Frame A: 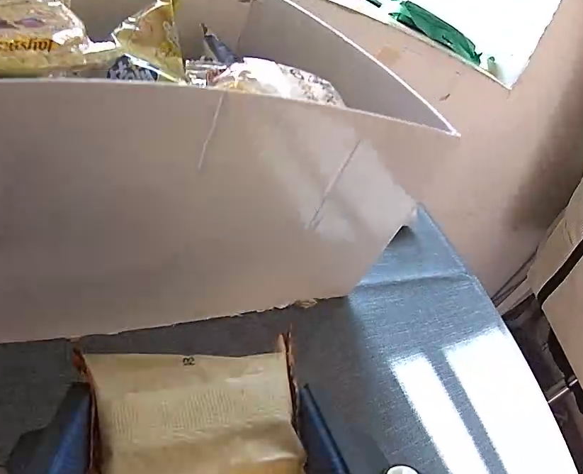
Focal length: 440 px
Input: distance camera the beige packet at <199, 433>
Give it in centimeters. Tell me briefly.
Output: About 10.2 cm.
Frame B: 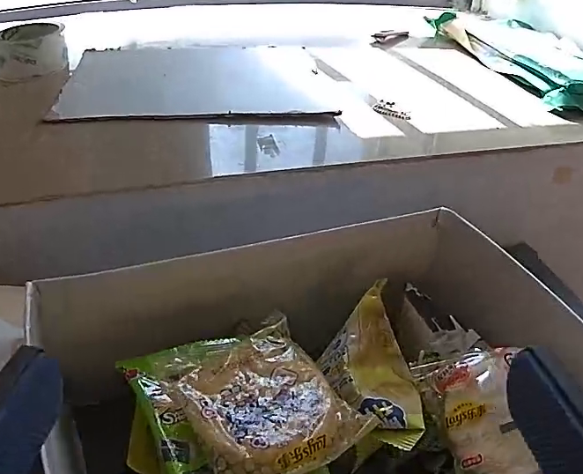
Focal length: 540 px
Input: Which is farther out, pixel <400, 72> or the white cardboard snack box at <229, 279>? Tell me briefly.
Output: The farther one is pixel <400, 72>.
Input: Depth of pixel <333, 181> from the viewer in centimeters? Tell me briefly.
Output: The depth is 42.5 cm.
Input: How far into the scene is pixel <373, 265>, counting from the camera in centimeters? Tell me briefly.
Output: That's 37.5 cm.
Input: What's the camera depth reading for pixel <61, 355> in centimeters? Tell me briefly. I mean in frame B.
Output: That's 31.4 cm.
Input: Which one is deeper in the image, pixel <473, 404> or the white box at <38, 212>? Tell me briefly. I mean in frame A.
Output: Pixel <473, 404> is deeper.
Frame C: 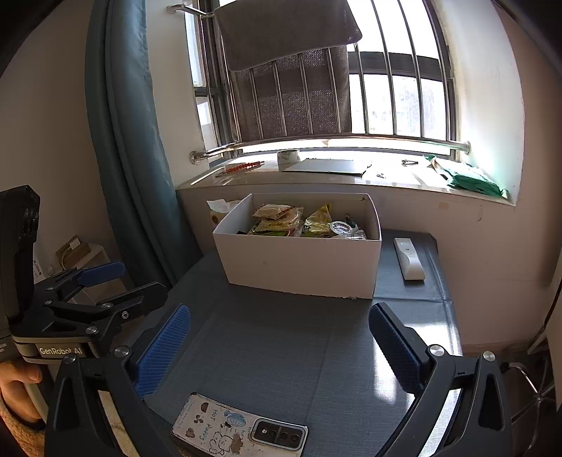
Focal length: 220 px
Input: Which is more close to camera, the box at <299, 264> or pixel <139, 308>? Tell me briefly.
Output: Pixel <139, 308> is nearer.
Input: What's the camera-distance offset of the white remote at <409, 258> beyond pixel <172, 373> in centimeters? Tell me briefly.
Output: The white remote at <409, 258> is farther by 11.2 cm.
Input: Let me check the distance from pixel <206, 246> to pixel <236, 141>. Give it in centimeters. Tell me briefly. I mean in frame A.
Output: approx 4.9 cm
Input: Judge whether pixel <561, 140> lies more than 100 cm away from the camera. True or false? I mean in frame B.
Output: false
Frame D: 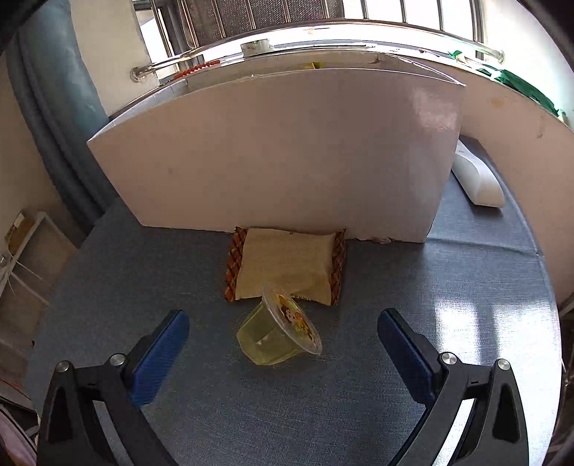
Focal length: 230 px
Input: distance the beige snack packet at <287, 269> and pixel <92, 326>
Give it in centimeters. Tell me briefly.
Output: Around 19.5 cm.
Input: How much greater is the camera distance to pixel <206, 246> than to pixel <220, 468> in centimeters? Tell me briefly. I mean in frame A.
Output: by 7.0 cm
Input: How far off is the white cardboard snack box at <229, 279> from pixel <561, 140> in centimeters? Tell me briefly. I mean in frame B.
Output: My estimate is 38.3 cm.
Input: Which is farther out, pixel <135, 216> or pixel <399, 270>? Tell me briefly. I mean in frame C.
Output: That would be pixel <135, 216>.
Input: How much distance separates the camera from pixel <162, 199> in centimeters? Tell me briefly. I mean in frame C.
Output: About 66.8 cm from the camera.
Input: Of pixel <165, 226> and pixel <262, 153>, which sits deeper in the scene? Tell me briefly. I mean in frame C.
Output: Pixel <262, 153> is deeper.
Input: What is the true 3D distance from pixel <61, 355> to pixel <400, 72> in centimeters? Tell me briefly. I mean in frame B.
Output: Somewhere around 49.1 cm.
